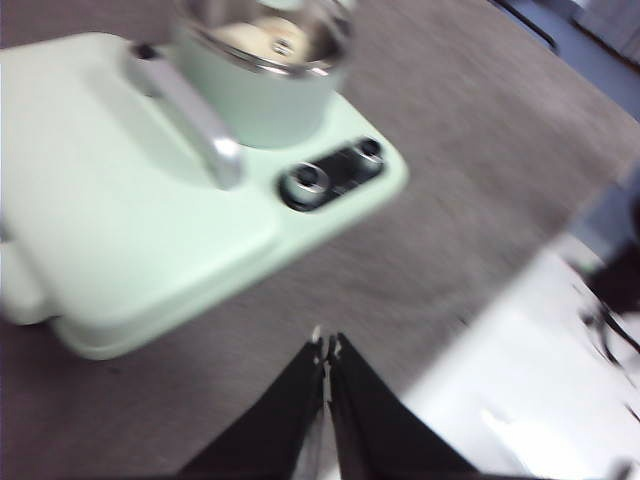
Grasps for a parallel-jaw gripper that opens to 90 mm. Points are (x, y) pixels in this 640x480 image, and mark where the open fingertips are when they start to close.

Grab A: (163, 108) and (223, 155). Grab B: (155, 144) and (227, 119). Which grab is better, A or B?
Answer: B

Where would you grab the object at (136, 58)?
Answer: [[139, 128], [218, 110]]

